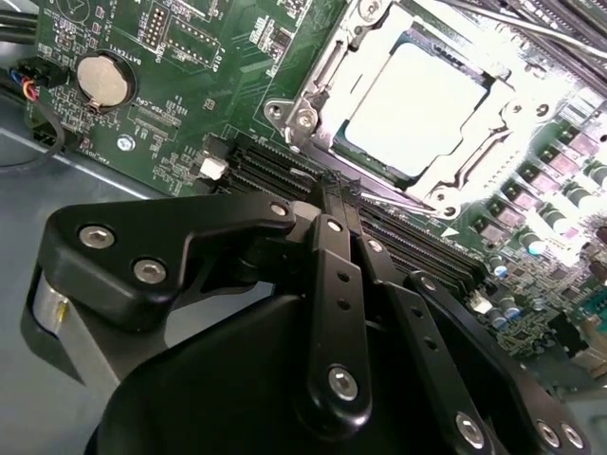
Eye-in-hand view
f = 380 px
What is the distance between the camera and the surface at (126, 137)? About 6.6 inches
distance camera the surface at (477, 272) About 7.5 inches
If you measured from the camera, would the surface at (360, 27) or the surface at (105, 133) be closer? The surface at (360, 27)
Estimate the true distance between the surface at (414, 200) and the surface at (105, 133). About 5.6 inches
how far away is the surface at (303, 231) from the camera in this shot About 4.6 inches
